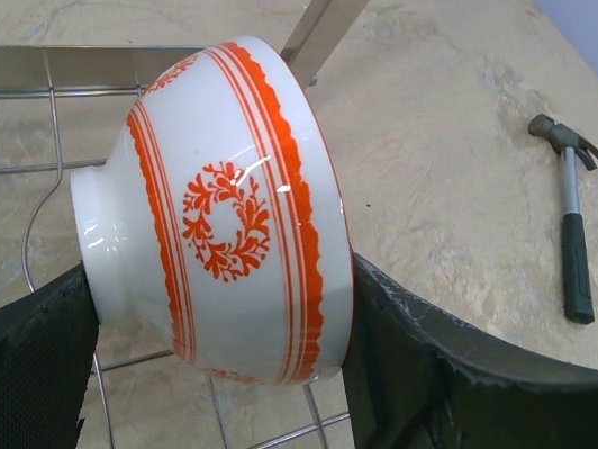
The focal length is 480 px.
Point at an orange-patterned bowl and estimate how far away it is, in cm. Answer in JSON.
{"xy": [211, 218], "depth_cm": 10.9}
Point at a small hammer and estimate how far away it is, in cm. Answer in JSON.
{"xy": [569, 144], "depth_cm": 38.6}
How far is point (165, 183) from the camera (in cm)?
11.3
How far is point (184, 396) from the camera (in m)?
0.22
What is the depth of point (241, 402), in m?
0.23
